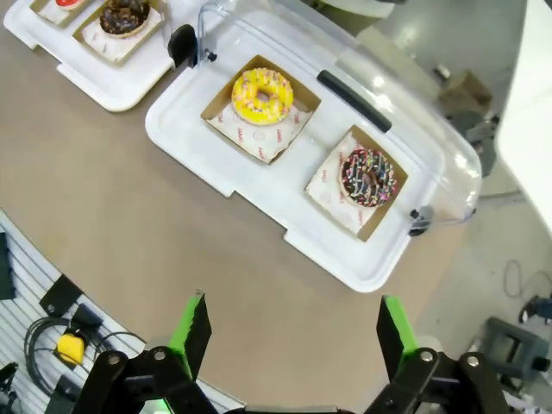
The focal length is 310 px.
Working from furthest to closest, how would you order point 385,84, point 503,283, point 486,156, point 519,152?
1. point 503,283
2. point 486,156
3. point 519,152
4. point 385,84

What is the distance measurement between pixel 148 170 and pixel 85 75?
214 millimetres

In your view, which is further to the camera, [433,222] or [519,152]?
[519,152]

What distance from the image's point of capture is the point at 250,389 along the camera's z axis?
45.8 cm

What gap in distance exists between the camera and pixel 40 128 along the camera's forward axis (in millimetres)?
413

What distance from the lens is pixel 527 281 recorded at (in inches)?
68.98

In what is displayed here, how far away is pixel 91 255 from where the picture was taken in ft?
1.391

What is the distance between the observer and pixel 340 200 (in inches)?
19.58

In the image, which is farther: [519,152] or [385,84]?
[519,152]

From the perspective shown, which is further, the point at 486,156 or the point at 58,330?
the point at 486,156

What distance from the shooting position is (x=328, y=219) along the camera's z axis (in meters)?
0.491

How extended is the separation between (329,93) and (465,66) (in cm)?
175.5

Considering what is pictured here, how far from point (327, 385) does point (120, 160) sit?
0.506 meters

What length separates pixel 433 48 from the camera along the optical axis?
1.571 metres

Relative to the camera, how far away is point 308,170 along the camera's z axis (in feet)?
1.606

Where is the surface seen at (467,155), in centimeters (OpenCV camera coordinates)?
(25.3, -7.9, 35.9)

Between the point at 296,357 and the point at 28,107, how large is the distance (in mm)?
641

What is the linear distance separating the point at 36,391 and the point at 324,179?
2.595 feet

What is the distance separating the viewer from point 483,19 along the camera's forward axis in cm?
172.2

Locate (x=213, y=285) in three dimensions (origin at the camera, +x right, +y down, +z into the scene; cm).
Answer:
(-9.6, 10.6, 45.8)

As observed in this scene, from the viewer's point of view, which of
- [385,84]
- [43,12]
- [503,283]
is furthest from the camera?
[503,283]

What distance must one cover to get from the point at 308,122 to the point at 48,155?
43.9cm

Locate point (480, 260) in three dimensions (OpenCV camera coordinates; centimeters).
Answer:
(127.1, 28.1, 165.2)
